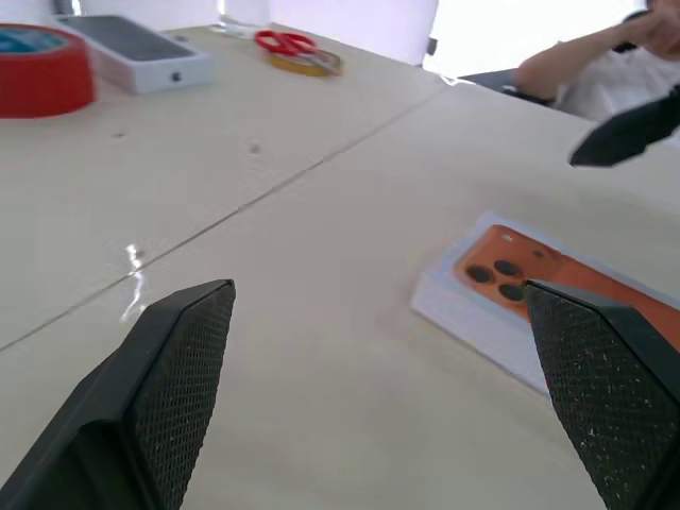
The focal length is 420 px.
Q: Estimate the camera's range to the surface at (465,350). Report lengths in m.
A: 0.218 m
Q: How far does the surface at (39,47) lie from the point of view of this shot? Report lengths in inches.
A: 14.4 in
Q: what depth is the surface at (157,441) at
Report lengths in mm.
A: 62 mm
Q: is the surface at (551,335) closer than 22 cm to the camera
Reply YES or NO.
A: YES
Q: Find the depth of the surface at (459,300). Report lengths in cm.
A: 21.6 cm
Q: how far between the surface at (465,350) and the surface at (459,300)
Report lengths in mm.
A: 26 mm
